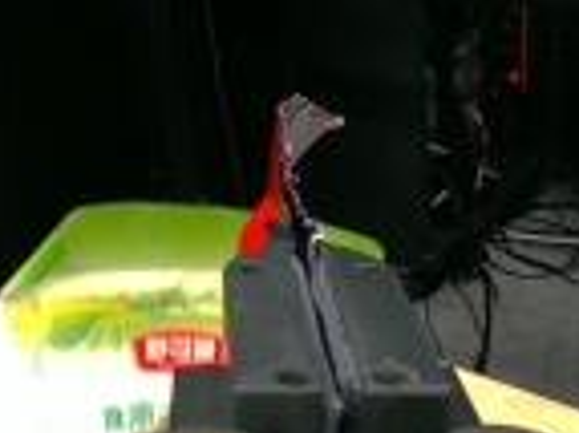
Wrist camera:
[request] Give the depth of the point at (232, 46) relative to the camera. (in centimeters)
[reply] 165.0
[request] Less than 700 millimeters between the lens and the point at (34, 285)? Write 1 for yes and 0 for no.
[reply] 1
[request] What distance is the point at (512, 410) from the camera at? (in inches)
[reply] 21.3
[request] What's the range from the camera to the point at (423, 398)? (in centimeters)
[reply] 7.7
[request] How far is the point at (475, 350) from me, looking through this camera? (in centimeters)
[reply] 165.7
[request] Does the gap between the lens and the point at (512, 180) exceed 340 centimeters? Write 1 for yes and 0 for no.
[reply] 0
